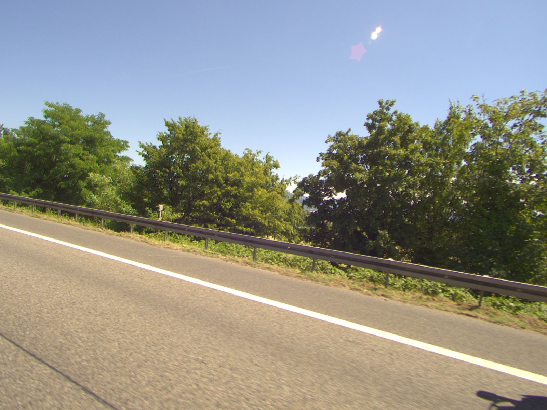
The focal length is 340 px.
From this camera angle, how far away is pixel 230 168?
19.2m

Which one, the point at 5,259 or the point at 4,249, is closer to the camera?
the point at 5,259

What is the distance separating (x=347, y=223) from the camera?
13.5m

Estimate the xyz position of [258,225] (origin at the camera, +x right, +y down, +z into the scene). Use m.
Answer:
(-0.84, 1.14, 19.22)

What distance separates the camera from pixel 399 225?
1332 centimetres

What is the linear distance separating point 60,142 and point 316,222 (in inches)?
900

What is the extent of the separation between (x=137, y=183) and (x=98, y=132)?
43.1 feet

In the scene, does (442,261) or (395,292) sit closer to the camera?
(395,292)

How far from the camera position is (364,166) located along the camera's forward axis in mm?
16796

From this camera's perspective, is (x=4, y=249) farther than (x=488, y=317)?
Yes

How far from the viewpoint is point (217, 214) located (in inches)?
754

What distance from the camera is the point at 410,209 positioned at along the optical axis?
1365cm

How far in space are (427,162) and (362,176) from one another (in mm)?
2322

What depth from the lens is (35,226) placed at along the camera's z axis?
41.0 ft

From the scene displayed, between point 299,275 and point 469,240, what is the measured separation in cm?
769

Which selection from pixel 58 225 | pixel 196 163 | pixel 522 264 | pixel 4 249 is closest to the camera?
pixel 4 249

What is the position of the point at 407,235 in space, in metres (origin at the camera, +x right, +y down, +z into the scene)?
(5.21, 1.15, 13.35)

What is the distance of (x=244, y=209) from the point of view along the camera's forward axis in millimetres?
18055

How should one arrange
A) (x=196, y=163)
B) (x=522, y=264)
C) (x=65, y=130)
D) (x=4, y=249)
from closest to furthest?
1. (x=4, y=249)
2. (x=522, y=264)
3. (x=196, y=163)
4. (x=65, y=130)

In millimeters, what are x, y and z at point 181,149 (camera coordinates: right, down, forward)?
(-5104, -2952, 18580)

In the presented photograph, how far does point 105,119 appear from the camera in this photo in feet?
93.6

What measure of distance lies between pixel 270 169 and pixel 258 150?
1.52 metres

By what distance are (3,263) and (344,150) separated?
1238 cm
